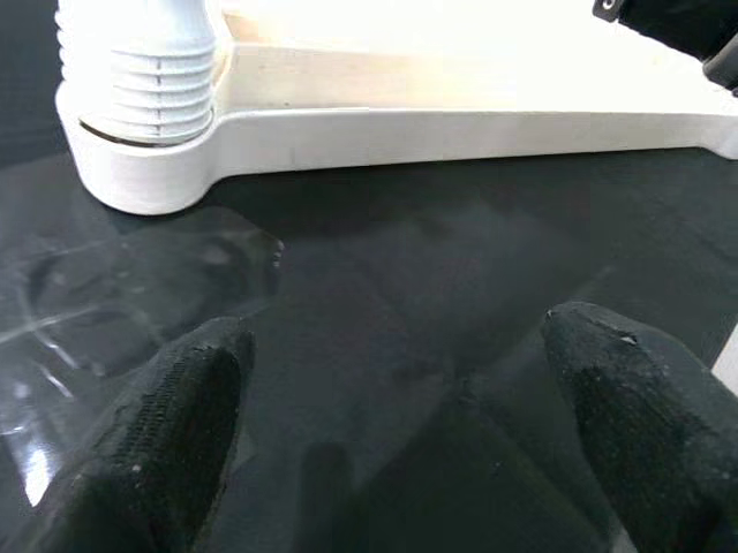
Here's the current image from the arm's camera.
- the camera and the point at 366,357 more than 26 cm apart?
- No.
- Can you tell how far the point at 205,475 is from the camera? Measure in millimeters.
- 73 mm.
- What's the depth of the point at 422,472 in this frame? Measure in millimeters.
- 158 mm.
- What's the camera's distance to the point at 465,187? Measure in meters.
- 0.277 m.
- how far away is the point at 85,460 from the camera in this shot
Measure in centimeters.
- 5.8 cm.
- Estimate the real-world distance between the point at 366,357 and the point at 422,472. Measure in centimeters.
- 4.6 cm.
